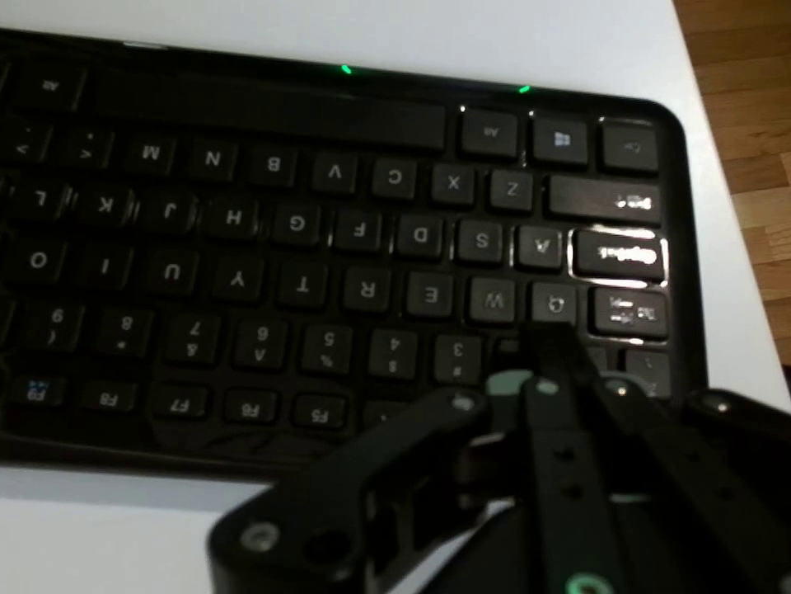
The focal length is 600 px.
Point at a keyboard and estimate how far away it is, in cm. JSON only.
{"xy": [236, 244], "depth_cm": 18.4}
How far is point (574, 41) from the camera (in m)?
0.23
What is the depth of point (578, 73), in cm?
22.7
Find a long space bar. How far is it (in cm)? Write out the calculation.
Position in the image: (217, 104)
Endpoints: (97, 91), (444, 128)
Apparent size = sqrt((444 - 97)^2 + (128 - 91)^2) = 349 px
Actual size: about 11.2 cm
Depth = focal length * actual size / apparent size = 600 * 11.2 / 349 = 19.3 cm
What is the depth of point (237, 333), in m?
0.17
